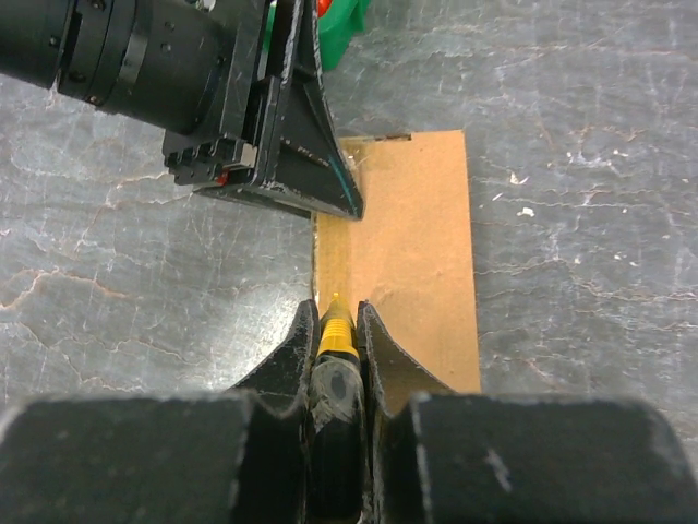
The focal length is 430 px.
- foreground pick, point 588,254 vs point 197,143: point 197,143
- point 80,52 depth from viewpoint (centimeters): 15.6
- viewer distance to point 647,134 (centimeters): 29.4
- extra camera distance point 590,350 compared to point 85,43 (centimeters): 11.8
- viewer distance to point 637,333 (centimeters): 27.1
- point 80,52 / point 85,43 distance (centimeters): 0.4
